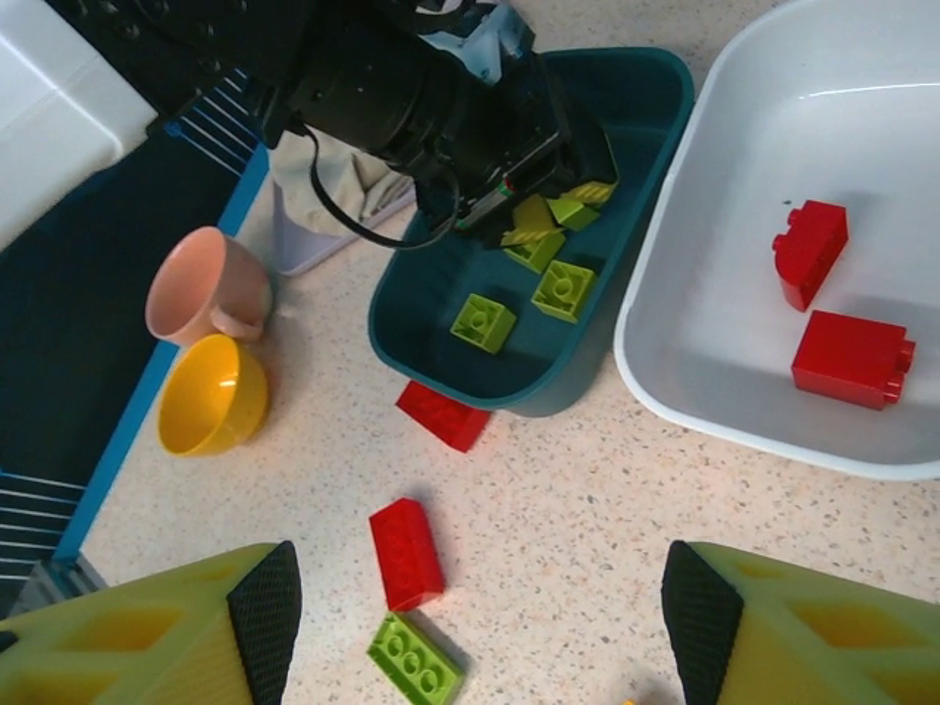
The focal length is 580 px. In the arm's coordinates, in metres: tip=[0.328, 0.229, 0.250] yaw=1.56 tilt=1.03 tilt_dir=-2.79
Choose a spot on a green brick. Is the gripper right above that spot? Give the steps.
Green brick: at (419, 669)
Where the gripper would land: (736, 620)
Error right in the picture ≈ -0.180 m
Error up in the picture ≈ -0.021 m
Picture right, in the arm's axes = (cos(yaw), sin(yaw)) = (cos(1.56), sin(1.56)) = (0.011, 1.000)
Picture up, in the arm's axes = (-sin(yaw), cos(yaw)) = (-1.000, 0.011)
Move = error right * picture right + error up * picture up = -0.180 * (0.011, 1.000) + (-0.021) * (-1.000, 0.011) = (0.019, -0.180) m
Goal = tip + move = (0.328, 0.229) + (0.019, -0.180) = (0.347, 0.049) m
Distance to move = sqrt(0.019^2 + (-0.180)^2) = 0.181 m
Lined up (within 0.02 m)? 0.181 >= 0.02, so no
